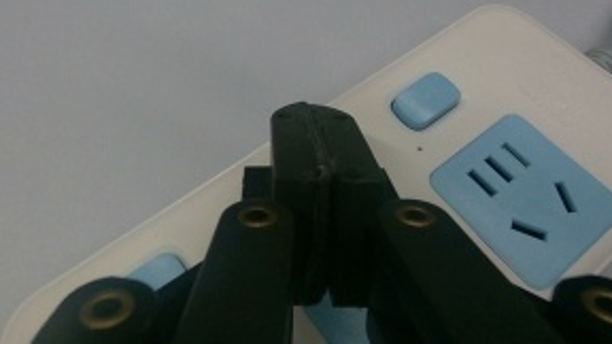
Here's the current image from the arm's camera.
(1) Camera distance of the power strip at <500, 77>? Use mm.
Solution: 128 millimeters
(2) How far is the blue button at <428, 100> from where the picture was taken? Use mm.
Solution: 122 millimeters
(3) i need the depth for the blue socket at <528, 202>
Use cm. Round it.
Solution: 11 centimeters
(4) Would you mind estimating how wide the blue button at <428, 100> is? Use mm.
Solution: 12 millimeters
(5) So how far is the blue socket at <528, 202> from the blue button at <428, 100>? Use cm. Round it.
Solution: 3 centimeters
